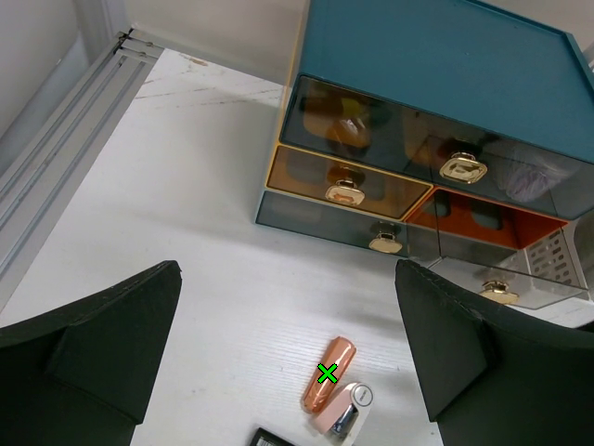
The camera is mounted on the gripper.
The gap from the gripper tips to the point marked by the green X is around 276 millimeters.
